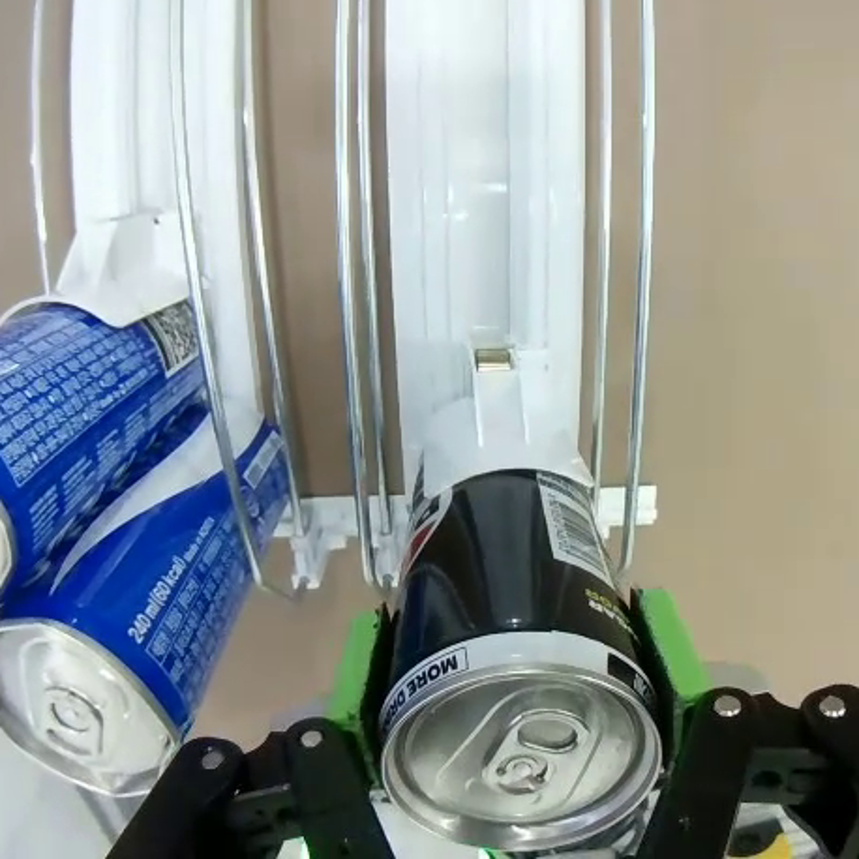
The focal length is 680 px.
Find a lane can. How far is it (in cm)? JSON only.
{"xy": [518, 736], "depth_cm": 11.1}
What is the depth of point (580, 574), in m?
0.132
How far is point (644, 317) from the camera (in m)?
0.238
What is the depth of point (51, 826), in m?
1.335
